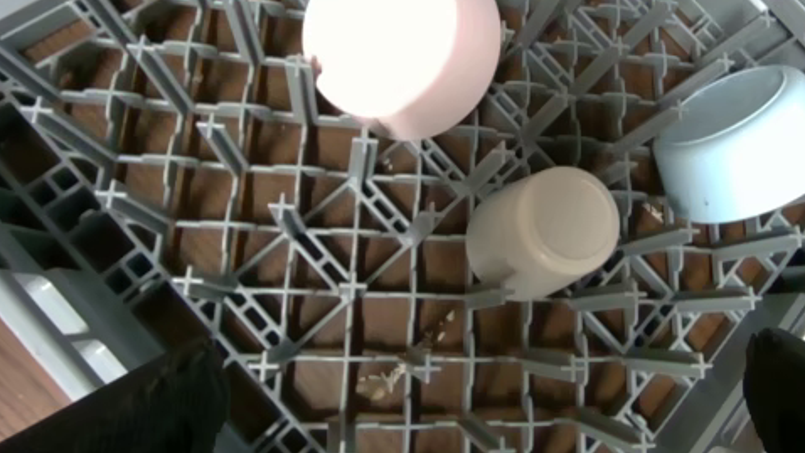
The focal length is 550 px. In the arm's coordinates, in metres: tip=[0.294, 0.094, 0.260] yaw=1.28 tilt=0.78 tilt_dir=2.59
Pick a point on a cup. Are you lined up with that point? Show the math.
Cup: at (543, 231)
Where the gripper would land if lowered straight down: (366, 341)
Offset right in the image ≈ 0.076 m
Offset up in the image ≈ 0.054 m
Image right, in the arm's axes = (cos(yaw), sin(yaw)) = (cos(1.28), sin(1.28)) = (0.287, 0.958)
Image up, in the arm's axes = (-sin(yaw), cos(yaw)) = (-0.958, 0.287)
Move = offset right · image right + offset up · image up = 0.076 · (0.287, 0.958) + 0.054 · (-0.958, 0.287) = (-0.030, 0.088) m
New position = tip + move = (0.294, 0.094) + (-0.030, 0.088) = (0.264, 0.182) m
Distance to move = √((-0.030)² + 0.088²) = 0.093 m
Lined up (within 0.02 m)? 0.093 ≥ 0.02, so no
